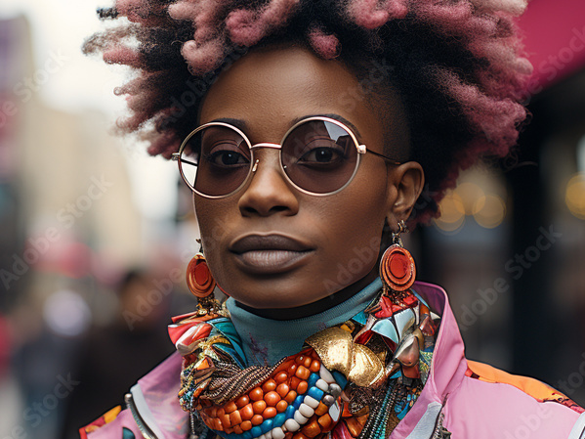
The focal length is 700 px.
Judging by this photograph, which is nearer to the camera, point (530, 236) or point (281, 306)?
point (281, 306)

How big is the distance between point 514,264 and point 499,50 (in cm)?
418

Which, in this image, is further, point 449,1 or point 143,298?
point 143,298

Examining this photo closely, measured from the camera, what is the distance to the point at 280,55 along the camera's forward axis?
1.83 meters

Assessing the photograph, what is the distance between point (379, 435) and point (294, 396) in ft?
0.81

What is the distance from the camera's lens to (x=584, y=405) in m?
5.54

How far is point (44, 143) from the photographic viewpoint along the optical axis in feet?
176

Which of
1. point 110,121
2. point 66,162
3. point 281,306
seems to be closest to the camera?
point 281,306

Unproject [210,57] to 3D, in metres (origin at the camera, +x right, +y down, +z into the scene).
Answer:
(-0.22, -0.43, 1.85)

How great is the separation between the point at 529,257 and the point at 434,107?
4097 mm

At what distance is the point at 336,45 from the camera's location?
1808 millimetres

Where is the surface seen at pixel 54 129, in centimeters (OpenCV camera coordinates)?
(-1975, -744, 5748)

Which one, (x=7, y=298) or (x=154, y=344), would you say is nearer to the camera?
(x=154, y=344)

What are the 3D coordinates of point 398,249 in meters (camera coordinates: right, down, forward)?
(0.28, 0.08, 1.84)

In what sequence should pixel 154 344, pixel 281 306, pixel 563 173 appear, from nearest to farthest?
pixel 281 306 < pixel 154 344 < pixel 563 173

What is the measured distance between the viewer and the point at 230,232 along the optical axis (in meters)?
1.78

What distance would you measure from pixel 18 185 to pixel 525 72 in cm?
3730

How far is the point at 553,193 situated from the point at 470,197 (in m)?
2.15

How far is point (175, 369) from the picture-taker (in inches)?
86.5

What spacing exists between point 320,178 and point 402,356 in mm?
489

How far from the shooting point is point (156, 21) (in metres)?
2.08

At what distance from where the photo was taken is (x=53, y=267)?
36.2 meters

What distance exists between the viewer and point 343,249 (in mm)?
1774
